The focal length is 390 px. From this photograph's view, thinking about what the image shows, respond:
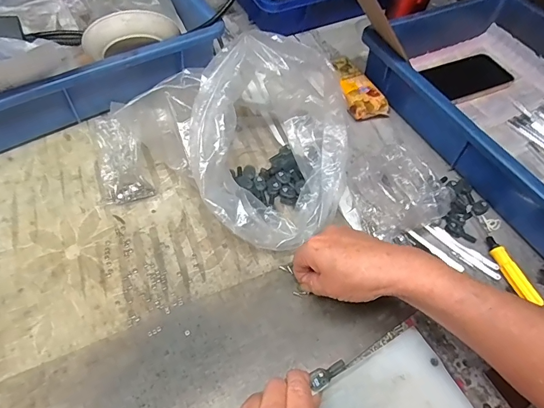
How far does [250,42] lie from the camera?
0.395m

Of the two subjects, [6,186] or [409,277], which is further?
[6,186]

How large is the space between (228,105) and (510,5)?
0.502 meters

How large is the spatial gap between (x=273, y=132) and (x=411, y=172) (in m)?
0.182

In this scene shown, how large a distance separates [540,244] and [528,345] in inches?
7.44

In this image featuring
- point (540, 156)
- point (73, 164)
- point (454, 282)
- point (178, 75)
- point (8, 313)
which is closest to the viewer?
point (454, 282)

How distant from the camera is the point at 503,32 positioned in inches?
24.48

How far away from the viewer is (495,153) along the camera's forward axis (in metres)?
0.409

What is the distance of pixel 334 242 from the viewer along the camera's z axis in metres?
0.332

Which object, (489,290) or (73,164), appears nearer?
(489,290)

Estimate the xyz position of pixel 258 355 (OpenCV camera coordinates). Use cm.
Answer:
(-1.2, 13.7, 35.1)

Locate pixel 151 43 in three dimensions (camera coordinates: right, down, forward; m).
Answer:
(-0.146, -0.194, 0.467)

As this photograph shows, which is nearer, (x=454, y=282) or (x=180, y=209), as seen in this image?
(x=454, y=282)

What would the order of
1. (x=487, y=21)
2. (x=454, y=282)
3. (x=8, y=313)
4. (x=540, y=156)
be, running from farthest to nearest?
(x=487, y=21)
(x=540, y=156)
(x=8, y=313)
(x=454, y=282)

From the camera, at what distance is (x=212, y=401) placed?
32.7 centimetres

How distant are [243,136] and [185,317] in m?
0.241

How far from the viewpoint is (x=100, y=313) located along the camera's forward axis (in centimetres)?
36.3

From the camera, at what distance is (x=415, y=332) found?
14.43 inches

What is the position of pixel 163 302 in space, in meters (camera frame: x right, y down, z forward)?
(-0.105, 0.096, 0.373)

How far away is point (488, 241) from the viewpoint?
428 millimetres

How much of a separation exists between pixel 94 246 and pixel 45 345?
0.331 feet

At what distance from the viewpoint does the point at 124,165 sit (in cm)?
42.5

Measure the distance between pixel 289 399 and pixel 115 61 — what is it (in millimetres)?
397
